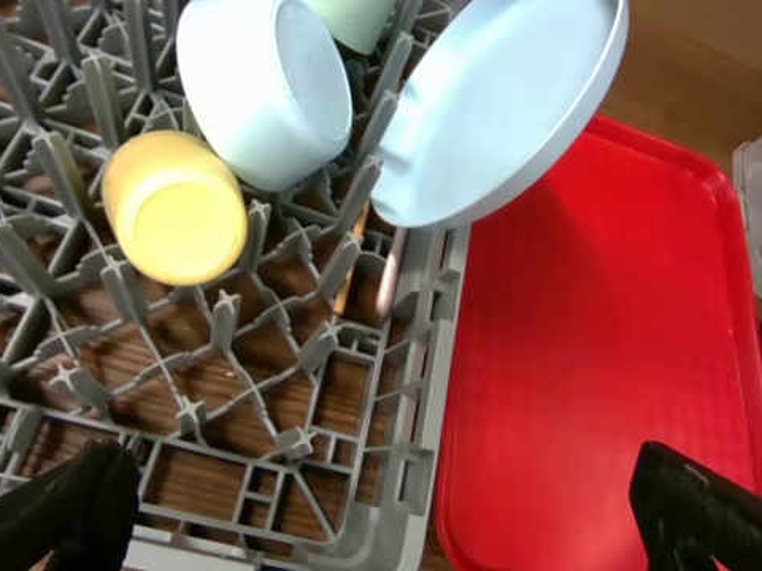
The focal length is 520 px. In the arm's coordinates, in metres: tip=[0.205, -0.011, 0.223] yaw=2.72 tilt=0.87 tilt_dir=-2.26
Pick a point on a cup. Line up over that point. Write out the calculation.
Cup: at (170, 187)
Where the gripper would land: (263, 478)
Gap right in the picture ≈ -0.061 m
Gap up in the picture ≈ 0.118 m
Picture right, in the arm's axes = (cos(yaw), sin(yaw)) = (cos(2.72), sin(2.72)) = (-0.912, 0.409)
Picture up, in the arm's axes = (-sin(yaw), cos(yaw)) = (-0.409, -0.912)
Move = gap right × picture right + gap up × picture up = -0.061 × (-0.912, 0.409) + 0.118 × (-0.409, -0.912) = (0.007, -0.133) m
New position = tip + move = (0.205, -0.011) + (0.007, -0.133) = (0.212, -0.144) m
Length of the move = √(0.007² + (-0.133)²) = 0.133 m
Lined up already (within 0.02 m)? 0.133 ≥ 0.02, so no
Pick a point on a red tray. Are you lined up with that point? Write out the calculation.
Red tray: at (608, 354)
Where the gripper would land: (263, 478)
Gap right in the picture ≈ 0.267 m
Gap up in the picture ≈ 0.098 m
Picture right, in the arm's axes = (cos(yaw), sin(yaw)) = (cos(2.72), sin(2.72)) = (-0.912, 0.409)
Picture up, in the arm's axes = (-sin(yaw), cos(yaw)) = (-0.409, -0.912)
Move = gap right × picture right + gap up × picture up = 0.267 × (-0.912, 0.409) + 0.098 × (-0.409, -0.912) = (-0.284, 0.020) m
New position = tip + move = (0.205, -0.011) + (-0.284, 0.020) = (-0.079, 0.009) m
Length of the move = √((-0.284)² + 0.020²) = 0.285 m
Lined up (within 0.02 m)? 0.285 ≥ 0.02, so no
